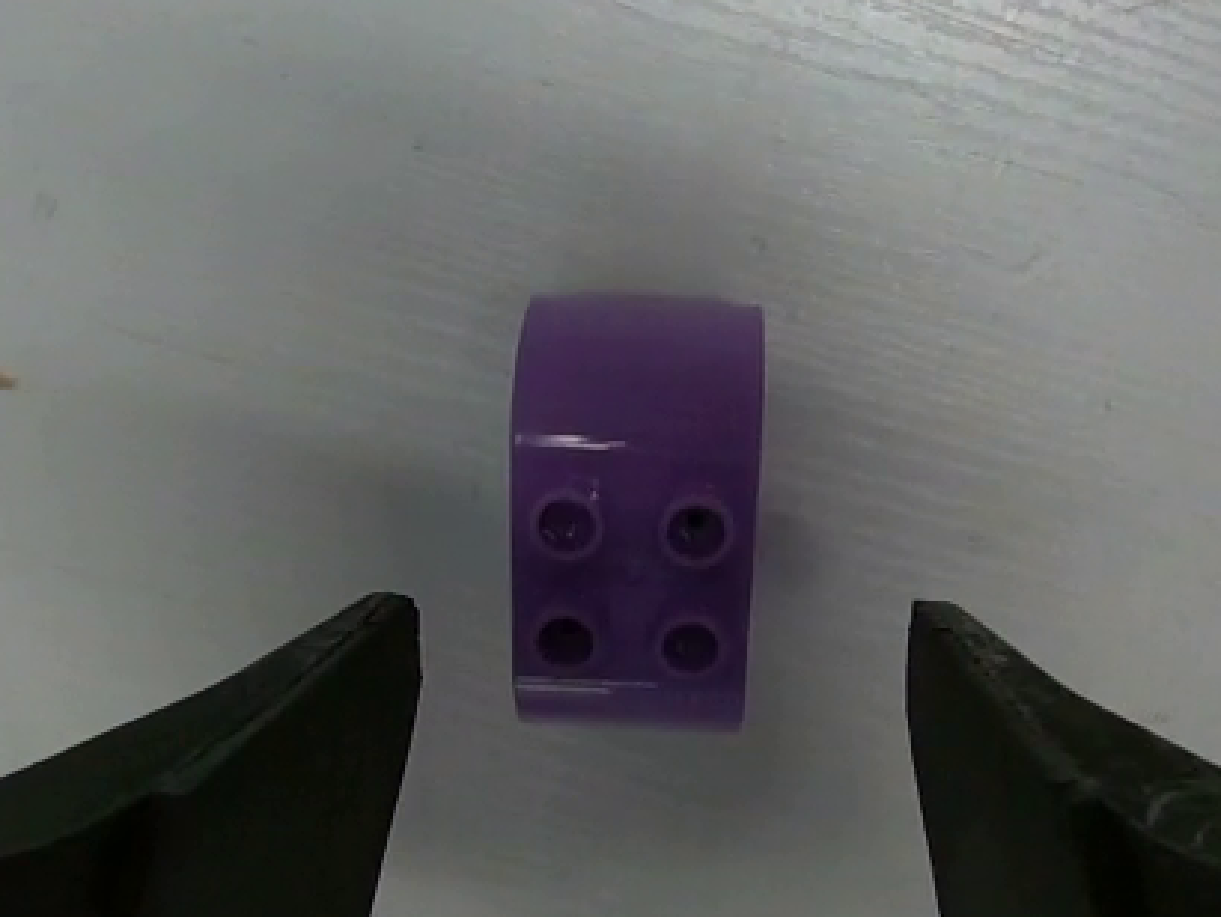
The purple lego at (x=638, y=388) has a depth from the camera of 14.6 cm.
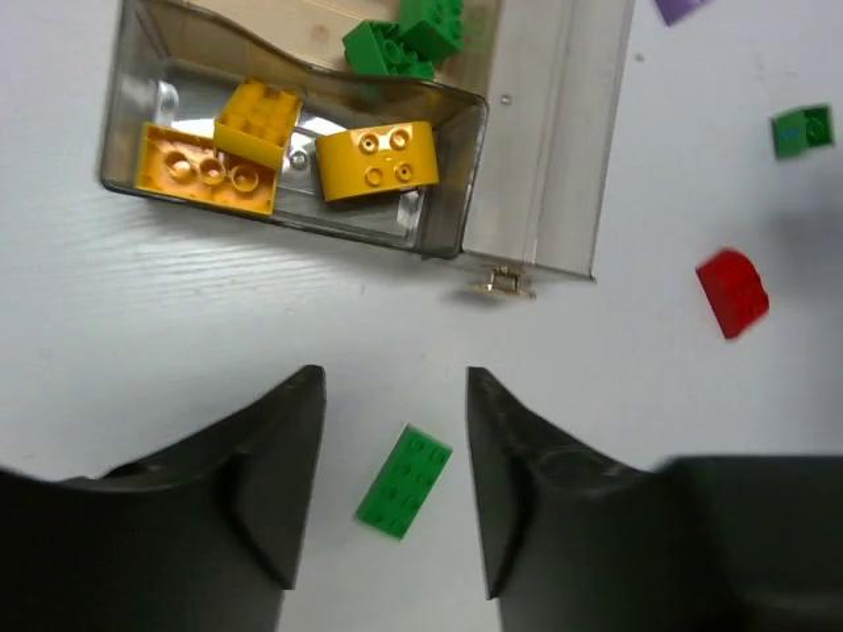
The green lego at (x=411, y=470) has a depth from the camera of 30.9 cm.
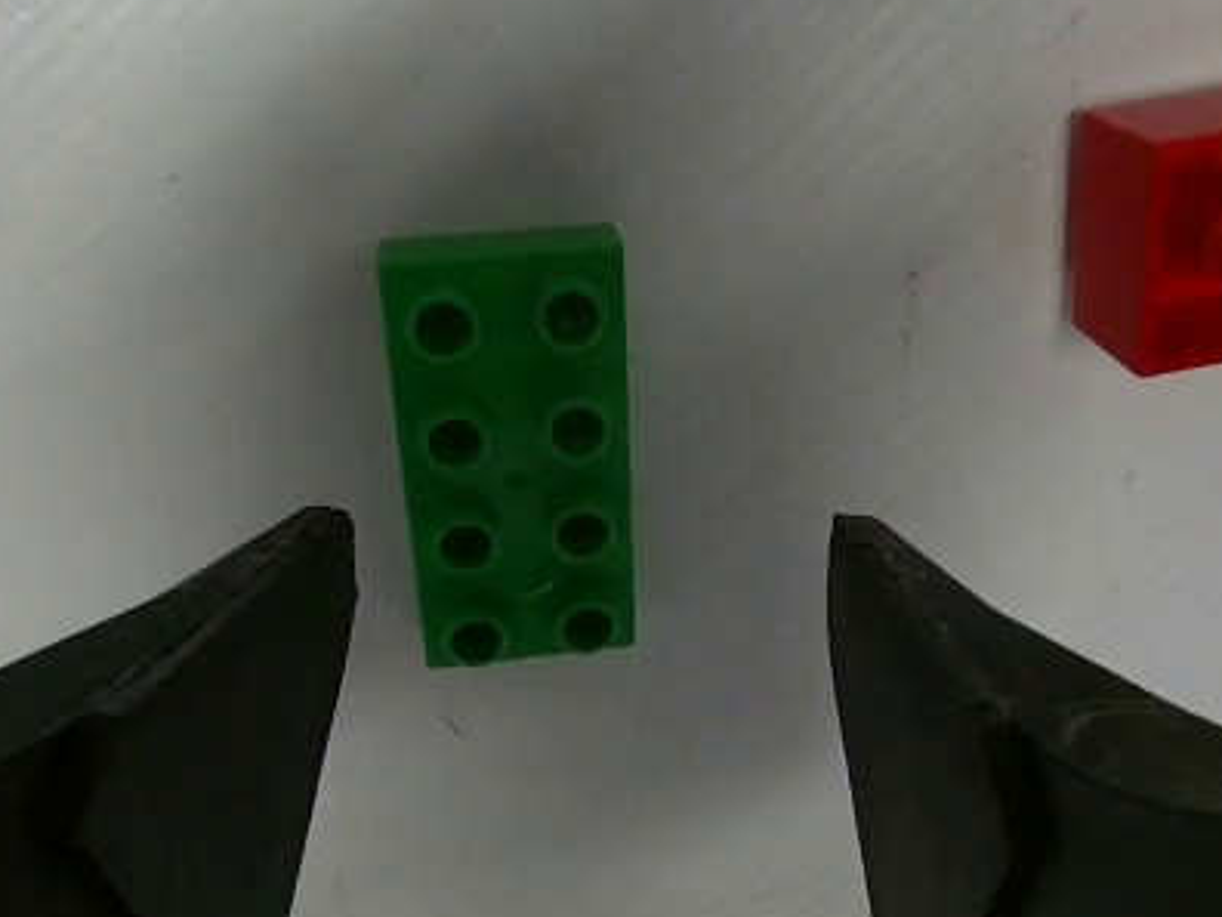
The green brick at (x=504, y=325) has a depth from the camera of 15.7 cm.
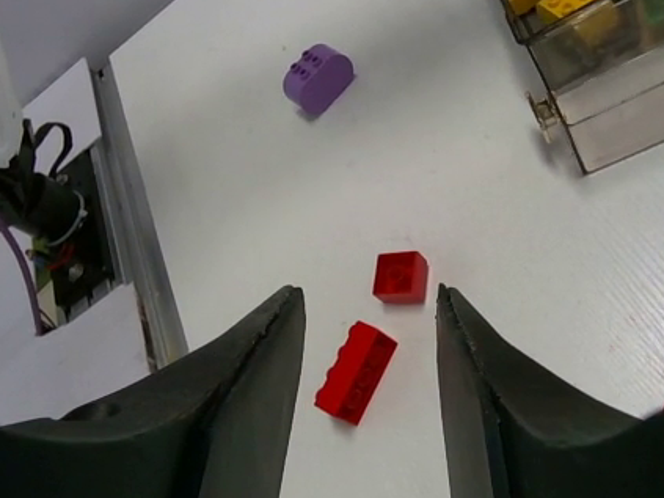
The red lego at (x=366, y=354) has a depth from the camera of 41.2 cm.
